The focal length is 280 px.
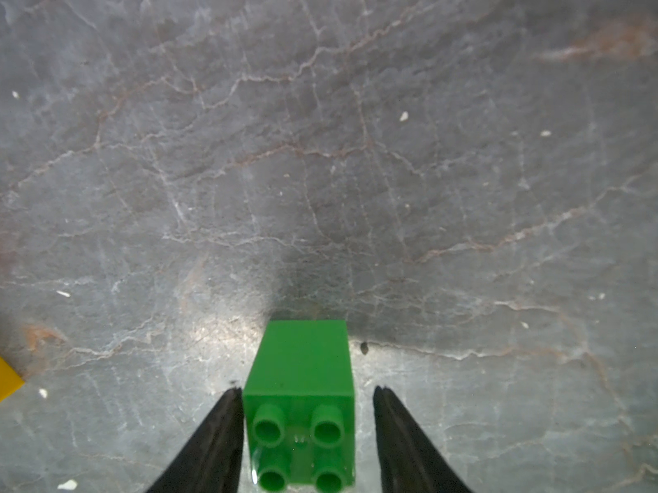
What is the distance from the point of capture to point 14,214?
0.100 metres

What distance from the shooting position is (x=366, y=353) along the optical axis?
4.57 inches

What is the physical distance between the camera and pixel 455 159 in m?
0.098

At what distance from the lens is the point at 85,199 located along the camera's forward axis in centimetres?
9.9

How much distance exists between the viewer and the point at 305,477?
81 mm

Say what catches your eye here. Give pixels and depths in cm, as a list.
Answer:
- small green brick (301, 406): 7.7 cm

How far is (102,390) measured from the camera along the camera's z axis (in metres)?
0.121

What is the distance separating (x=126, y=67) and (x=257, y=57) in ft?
0.148

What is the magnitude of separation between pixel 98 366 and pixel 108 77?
0.368ft

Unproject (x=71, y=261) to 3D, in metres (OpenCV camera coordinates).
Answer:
(-0.105, 0.006, 0.105)

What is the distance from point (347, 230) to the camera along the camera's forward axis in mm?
103

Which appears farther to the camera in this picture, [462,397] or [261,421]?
[462,397]

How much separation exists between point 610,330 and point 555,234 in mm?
44

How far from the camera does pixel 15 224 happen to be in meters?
0.101

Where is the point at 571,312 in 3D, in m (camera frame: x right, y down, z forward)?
(0.092, 0.024, 0.112)

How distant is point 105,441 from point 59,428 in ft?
0.078

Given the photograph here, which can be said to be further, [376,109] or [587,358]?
[587,358]

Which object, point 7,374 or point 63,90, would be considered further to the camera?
point 7,374
